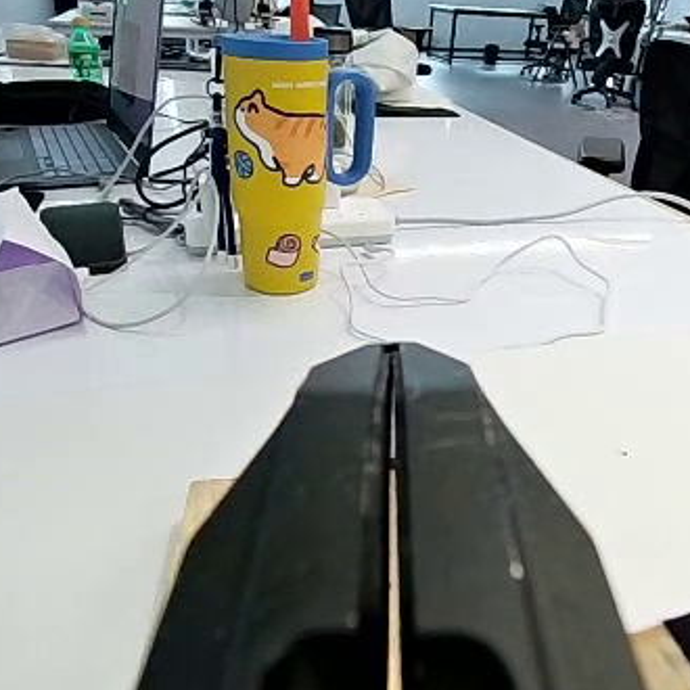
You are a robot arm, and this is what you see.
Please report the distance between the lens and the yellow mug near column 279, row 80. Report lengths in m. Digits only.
0.479

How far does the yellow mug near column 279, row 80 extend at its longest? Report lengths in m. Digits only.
0.206

